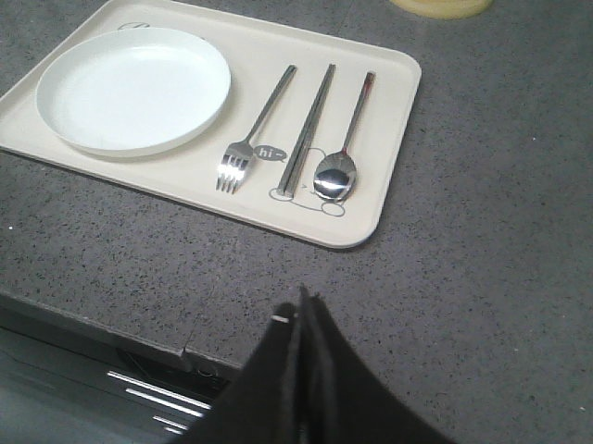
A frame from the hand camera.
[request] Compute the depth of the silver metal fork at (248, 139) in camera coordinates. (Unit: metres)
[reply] Its depth is about 0.413 metres.
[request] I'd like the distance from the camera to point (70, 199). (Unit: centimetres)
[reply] 38.9 centimetres or so.
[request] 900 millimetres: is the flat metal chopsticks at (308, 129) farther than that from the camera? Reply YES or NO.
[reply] NO
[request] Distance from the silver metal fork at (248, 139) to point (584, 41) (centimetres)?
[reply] Around 42.8 centimetres.
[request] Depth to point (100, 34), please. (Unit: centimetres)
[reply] Close to 52.4 centimetres.
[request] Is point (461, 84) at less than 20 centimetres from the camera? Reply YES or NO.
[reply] NO
